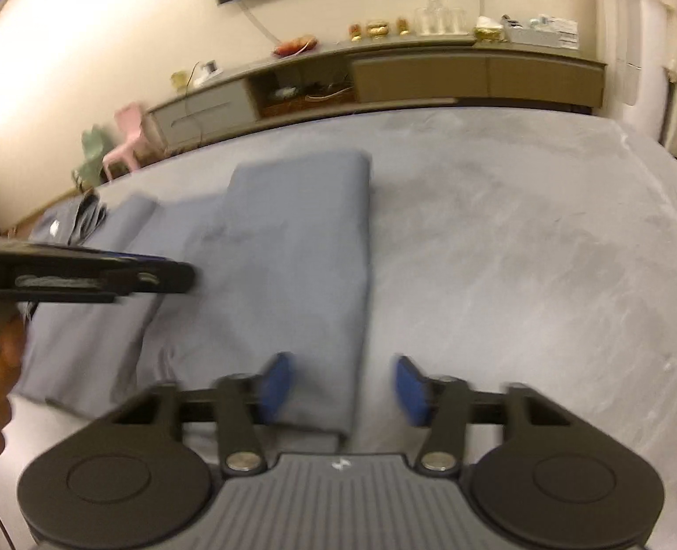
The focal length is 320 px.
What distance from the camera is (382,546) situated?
4.0 cm

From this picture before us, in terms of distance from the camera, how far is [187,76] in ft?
5.428

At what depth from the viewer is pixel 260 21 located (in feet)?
4.668

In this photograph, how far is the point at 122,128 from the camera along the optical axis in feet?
6.186

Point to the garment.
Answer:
[292,249]

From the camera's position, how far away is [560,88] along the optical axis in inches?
43.75

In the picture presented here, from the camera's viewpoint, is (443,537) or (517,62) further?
(517,62)

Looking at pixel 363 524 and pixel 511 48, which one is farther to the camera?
pixel 511 48

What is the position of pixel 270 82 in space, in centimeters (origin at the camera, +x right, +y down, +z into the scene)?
(-36.4, -106.2, 159.8)

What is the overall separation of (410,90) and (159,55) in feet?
5.041

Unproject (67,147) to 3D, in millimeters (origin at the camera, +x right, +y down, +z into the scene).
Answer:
(-2245, -1129, 1968)

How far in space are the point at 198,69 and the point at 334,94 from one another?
2.961 feet

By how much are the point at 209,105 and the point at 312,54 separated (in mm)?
575

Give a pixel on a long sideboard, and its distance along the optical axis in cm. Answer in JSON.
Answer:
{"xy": [384, 82], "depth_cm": 129.7}

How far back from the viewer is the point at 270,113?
1.559 metres

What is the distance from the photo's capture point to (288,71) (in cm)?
155.8

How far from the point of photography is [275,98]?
1592 millimetres

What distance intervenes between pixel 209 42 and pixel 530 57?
5.520 ft

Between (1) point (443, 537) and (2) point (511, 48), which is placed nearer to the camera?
(1) point (443, 537)
